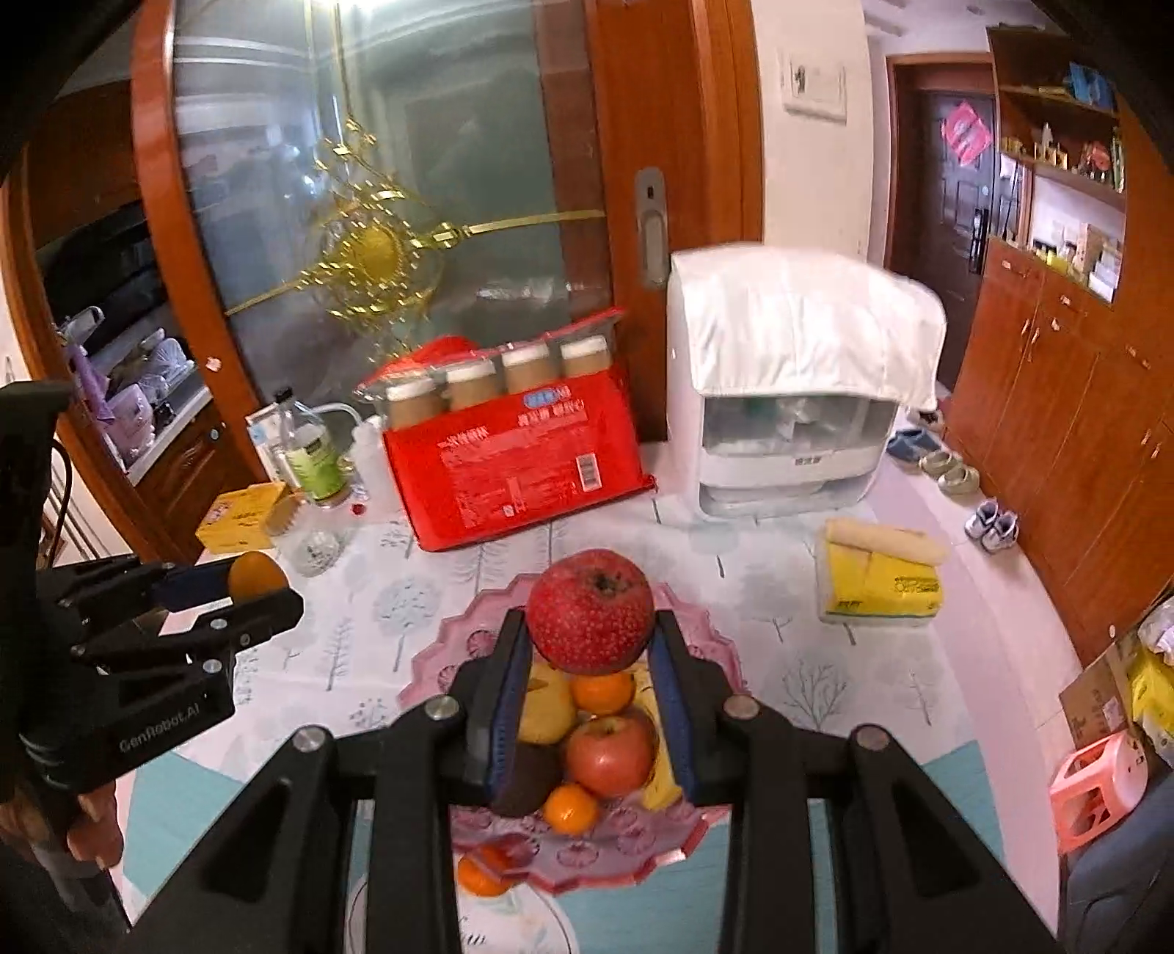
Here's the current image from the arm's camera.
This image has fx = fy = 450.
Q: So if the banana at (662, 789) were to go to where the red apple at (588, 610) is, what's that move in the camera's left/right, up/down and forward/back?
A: 5.2 cm to the left, then 17.6 cm up, then 16.4 cm back
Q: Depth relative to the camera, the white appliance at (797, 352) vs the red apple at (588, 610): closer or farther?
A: Farther
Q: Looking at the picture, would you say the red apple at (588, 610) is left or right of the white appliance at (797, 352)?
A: Left
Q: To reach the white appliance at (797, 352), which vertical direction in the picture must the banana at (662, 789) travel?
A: Up
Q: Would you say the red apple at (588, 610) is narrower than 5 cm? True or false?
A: True
